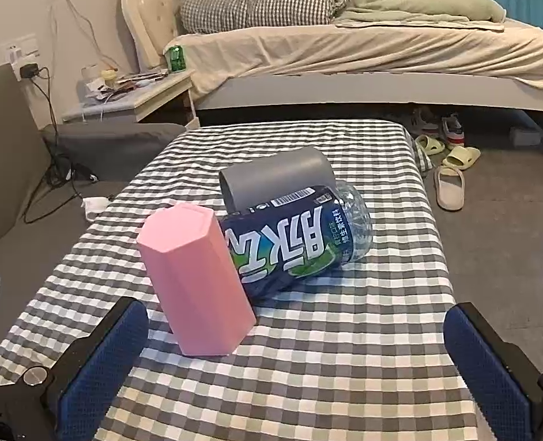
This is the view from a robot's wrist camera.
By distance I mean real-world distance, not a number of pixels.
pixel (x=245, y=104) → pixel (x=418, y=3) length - 44 inches
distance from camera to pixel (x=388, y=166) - 17 inches
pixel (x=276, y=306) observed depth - 11 inches
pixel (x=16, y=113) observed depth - 35 inches
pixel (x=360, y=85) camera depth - 54 inches
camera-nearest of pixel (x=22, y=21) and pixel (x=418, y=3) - Pixel (x=22, y=21)
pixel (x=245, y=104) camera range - 61 inches
